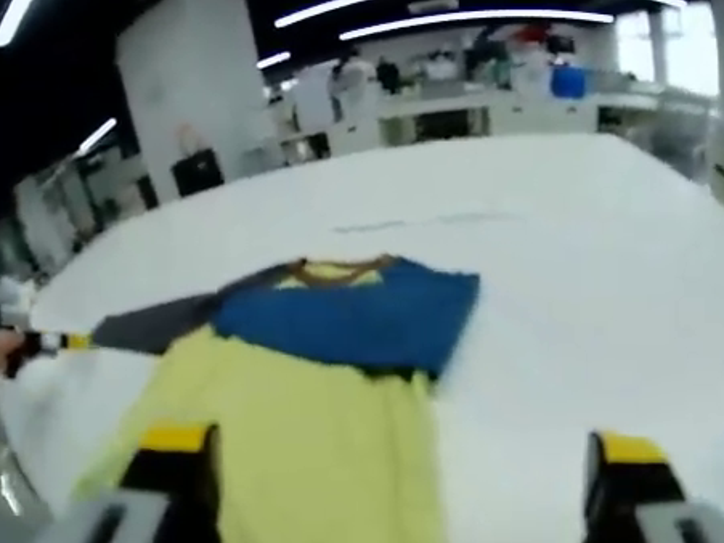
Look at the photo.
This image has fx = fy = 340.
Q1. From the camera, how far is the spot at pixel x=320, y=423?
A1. 243 millimetres

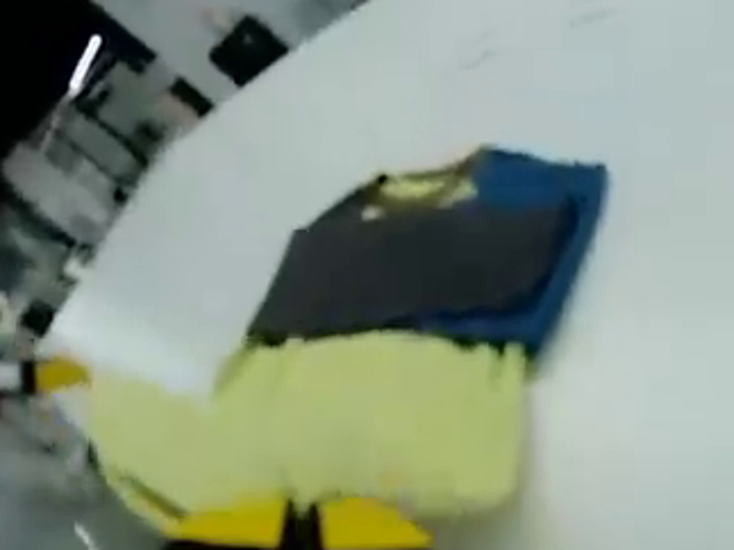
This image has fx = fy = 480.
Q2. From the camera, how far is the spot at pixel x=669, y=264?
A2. 242 millimetres

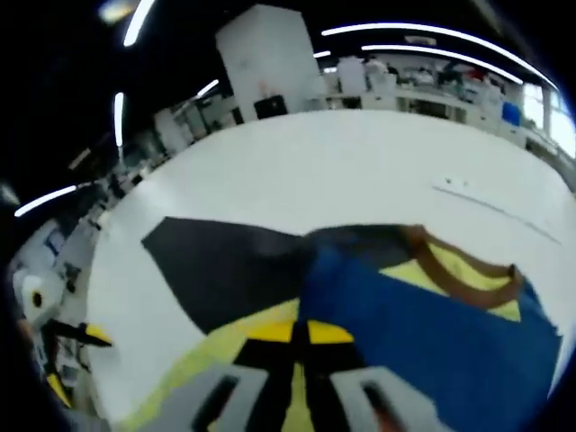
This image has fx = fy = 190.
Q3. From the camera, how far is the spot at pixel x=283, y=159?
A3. 392 millimetres

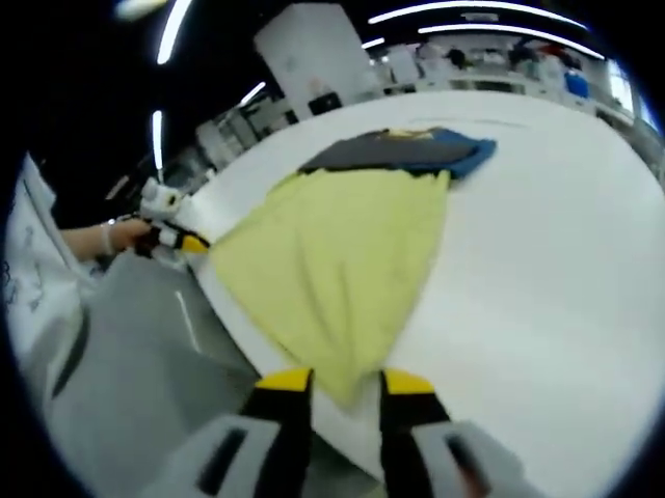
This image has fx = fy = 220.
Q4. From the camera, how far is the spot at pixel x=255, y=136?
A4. 4586 millimetres

